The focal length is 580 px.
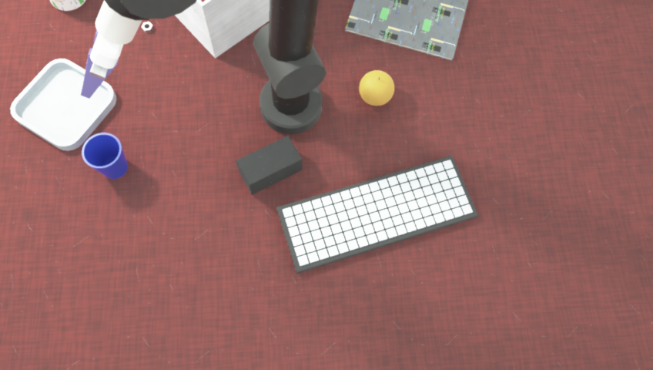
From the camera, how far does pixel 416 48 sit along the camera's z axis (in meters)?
1.231

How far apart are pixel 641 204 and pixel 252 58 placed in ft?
2.717

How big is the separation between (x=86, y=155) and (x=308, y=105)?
0.419 meters

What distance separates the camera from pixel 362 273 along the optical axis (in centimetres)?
106.3

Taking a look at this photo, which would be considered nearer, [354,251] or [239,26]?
[354,251]

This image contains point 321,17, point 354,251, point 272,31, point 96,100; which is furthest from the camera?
point 321,17

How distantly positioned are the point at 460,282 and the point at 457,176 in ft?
0.668

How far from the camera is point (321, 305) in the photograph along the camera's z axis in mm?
1040

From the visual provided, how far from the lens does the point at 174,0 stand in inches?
25.83

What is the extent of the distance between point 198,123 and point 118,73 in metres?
0.202

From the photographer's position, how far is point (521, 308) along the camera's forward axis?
1.052 metres

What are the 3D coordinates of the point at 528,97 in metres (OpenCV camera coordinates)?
(0.418, -0.181, 1.206)

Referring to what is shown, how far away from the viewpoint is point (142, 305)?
1.028m

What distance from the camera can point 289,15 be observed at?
0.849 meters

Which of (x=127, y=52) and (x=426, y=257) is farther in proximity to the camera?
(x=127, y=52)

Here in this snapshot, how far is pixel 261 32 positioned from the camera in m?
0.986

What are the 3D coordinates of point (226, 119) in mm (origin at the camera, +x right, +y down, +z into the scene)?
(-199, -131, 1162)

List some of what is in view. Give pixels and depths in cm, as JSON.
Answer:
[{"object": "keyboard", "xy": [375, 213], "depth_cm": 108.6}, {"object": "cup", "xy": [105, 154], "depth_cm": 110.5}, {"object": "tray", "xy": [61, 105], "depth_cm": 115.5}, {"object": "box", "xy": [269, 165], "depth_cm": 107.2}]
